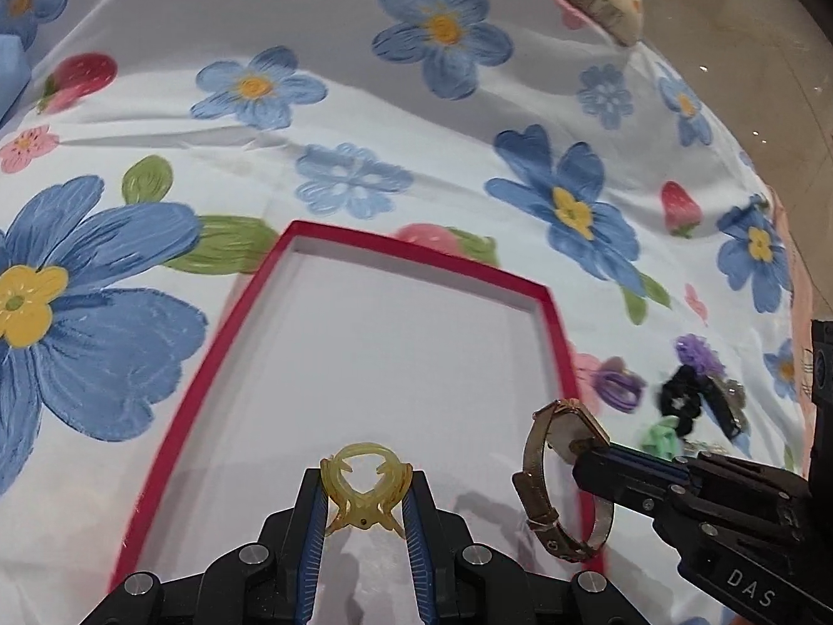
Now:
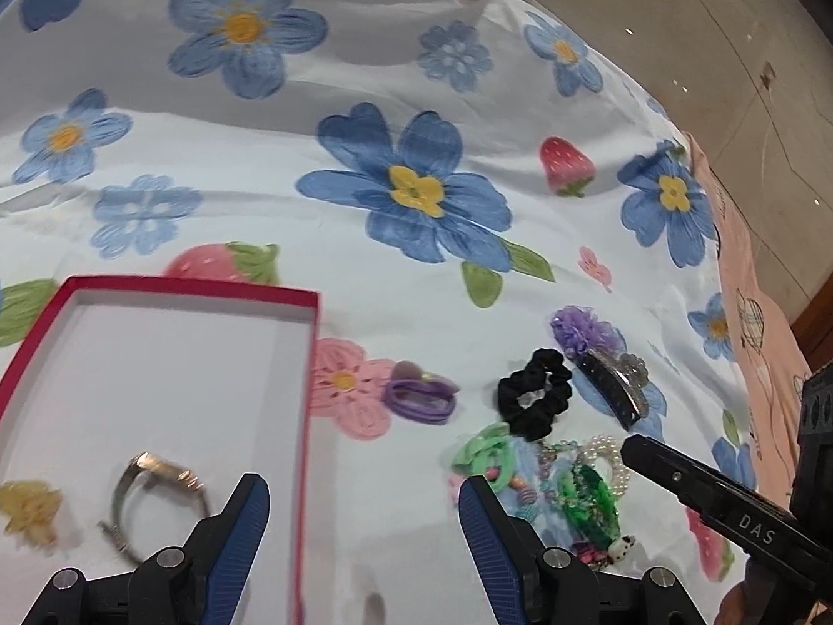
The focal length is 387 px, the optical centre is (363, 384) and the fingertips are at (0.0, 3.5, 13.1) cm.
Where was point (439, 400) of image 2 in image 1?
[628, 393]
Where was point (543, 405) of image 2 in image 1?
[687, 409]
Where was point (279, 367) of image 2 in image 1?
[520, 347]
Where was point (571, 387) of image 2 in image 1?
[700, 399]
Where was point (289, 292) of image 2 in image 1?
[524, 282]
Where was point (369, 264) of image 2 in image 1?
[558, 271]
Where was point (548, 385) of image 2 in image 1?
[685, 395]
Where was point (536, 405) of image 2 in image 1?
[684, 409]
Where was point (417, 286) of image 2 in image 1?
[593, 297]
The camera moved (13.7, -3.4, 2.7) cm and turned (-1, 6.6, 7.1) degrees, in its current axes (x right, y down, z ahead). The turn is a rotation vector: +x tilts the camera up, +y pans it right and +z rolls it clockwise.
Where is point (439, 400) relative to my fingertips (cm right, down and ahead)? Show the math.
Same point in image 1: (628, 393)
Lens distortion: too large to triangulate
Depth ≈ 26.2 cm
Right of the camera = (x − centre x) × depth ÷ focal length = (439 − 363) × 26.2 ÷ 387 = 5.1 cm
Down from the camera = (y − centre y) × depth ÷ focal length = (400 − 384) × 26.2 ÷ 387 = 1.1 cm
From the fingertips = (right, down, depth) − fingertips = (5.1, 1.1, 26.2) − (0.0, 3.5, 13.1) = (5.1, -2.4, 13.1) cm
Between the fingers? no
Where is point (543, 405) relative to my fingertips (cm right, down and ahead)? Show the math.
Same point in image 1: (687, 409)
Lens distortion: too large to triangulate
Depth ≈ 28.1 cm
Right of the camera ≈ 14.2 cm
Down from the camera ≈ 1.7 cm
From the fingertips = (right, down, depth) − fingertips = (14.2, 1.7, 28.1) − (0.0, 3.5, 13.1) = (14.2, -1.8, 15.0) cm
Between the fingers? no
